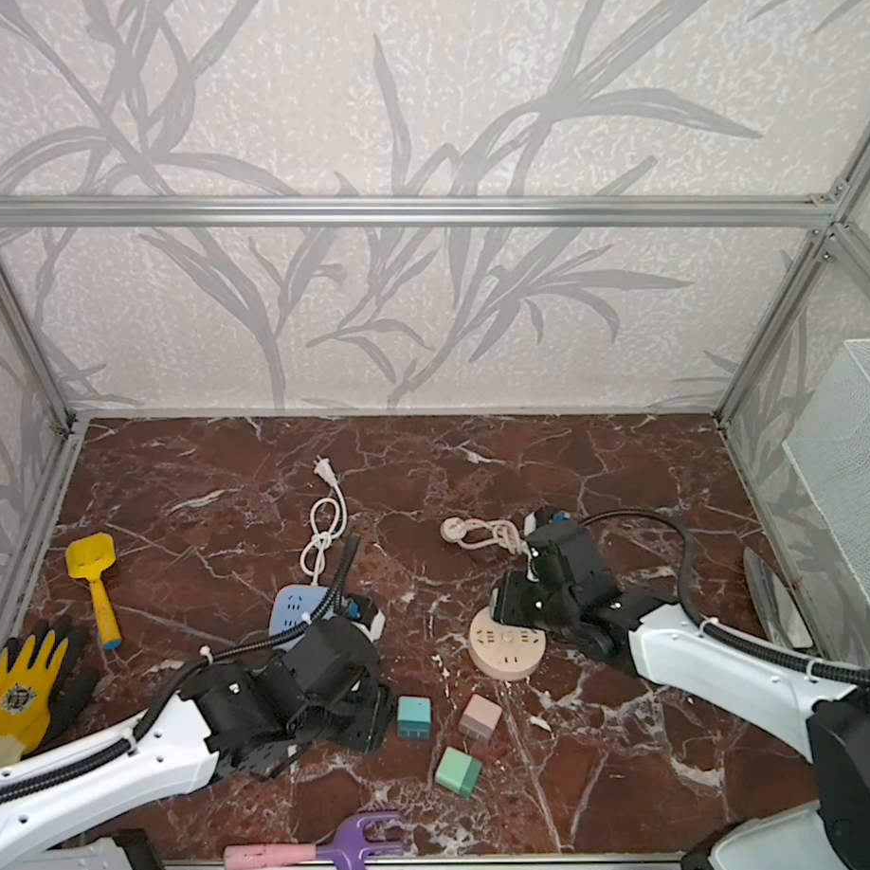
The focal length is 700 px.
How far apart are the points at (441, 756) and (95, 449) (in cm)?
76.0
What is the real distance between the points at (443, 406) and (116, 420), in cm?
58.8
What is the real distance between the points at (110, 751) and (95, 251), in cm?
78.7
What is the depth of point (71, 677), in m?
0.929
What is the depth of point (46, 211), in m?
0.966
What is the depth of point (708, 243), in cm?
103.5
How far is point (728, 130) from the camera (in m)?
0.905
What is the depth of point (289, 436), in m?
1.218
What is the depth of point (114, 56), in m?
0.836
